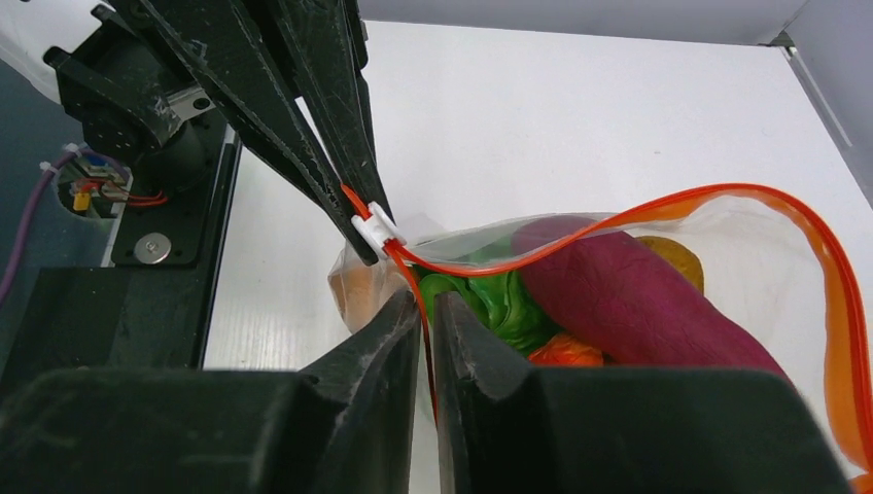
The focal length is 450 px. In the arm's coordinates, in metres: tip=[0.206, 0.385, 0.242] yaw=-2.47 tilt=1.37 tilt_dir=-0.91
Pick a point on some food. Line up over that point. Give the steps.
Food: at (604, 287)
Spot straight below the gripper: (397, 406)
Error right in the picture ~ 0.066 m
Error up in the picture ~ 0.010 m
Picture right, in the arm's axes = (cos(yaw), sin(yaw)) = (cos(-2.47), sin(-2.47)) = (-0.783, -0.622)
Picture up, in the arm's axes = (-sin(yaw), cos(yaw)) = (0.622, -0.783)
Move = error right * picture right + error up * picture up = 0.066 * (-0.783, -0.622) + 0.010 * (0.622, -0.783) = (-0.045, -0.049) m
New position = tip + move = (0.206, 0.385) + (-0.045, -0.049) = (0.161, 0.336) m
Length of the move = sqrt((-0.045)**2 + (-0.049)**2) = 0.067 m
Lined up to begin with (within 0.02 m)? 0.067 >= 0.02, so no
